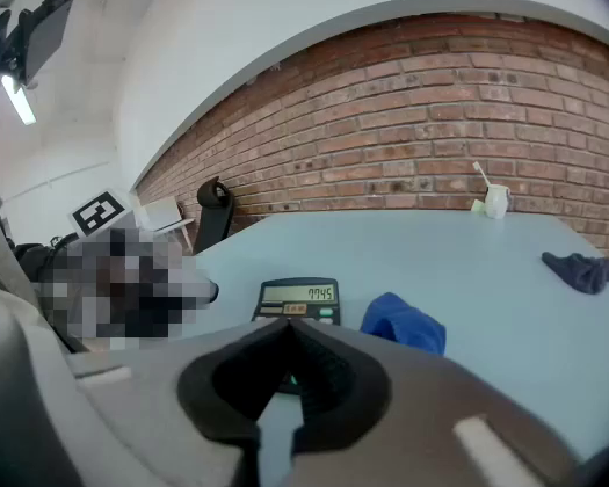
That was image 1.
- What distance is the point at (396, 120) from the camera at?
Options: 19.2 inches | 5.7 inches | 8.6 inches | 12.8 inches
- 19.2 inches
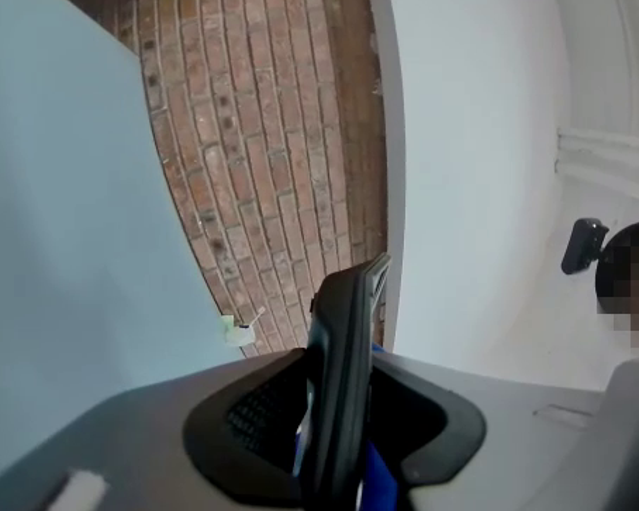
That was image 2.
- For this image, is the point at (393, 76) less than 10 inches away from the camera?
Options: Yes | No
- No
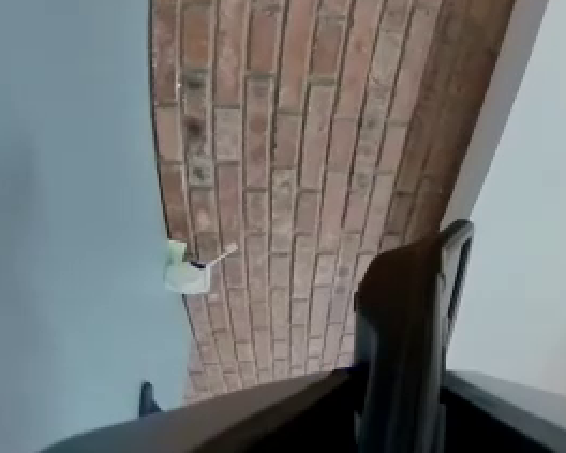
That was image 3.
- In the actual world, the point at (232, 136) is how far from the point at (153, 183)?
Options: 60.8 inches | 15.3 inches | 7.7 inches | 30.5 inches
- 7.7 inches
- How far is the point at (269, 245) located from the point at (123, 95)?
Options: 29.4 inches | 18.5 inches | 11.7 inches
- 18.5 inches
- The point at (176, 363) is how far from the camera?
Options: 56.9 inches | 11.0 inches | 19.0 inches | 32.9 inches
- 32.9 inches
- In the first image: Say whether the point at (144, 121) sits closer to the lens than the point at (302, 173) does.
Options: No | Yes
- No
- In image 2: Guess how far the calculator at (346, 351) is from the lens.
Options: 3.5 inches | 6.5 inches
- 3.5 inches
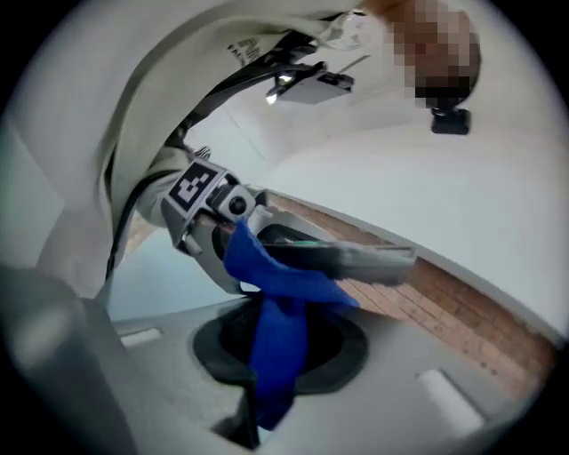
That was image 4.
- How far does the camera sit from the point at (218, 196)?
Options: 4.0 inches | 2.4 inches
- 4.0 inches
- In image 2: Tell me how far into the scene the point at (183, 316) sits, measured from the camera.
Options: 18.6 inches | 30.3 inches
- 18.6 inches
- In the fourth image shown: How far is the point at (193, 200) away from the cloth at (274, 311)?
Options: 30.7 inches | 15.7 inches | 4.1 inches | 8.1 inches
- 4.1 inches
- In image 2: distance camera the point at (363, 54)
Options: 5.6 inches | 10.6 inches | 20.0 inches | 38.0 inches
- 20.0 inches
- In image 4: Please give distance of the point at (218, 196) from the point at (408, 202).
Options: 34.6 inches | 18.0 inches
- 34.6 inches
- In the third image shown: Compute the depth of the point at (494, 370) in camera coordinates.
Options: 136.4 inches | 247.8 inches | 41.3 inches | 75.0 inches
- 41.3 inches
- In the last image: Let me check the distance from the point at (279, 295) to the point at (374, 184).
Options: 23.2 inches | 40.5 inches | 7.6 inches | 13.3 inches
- 40.5 inches
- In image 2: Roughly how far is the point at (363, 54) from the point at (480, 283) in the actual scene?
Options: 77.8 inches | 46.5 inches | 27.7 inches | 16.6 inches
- 46.5 inches
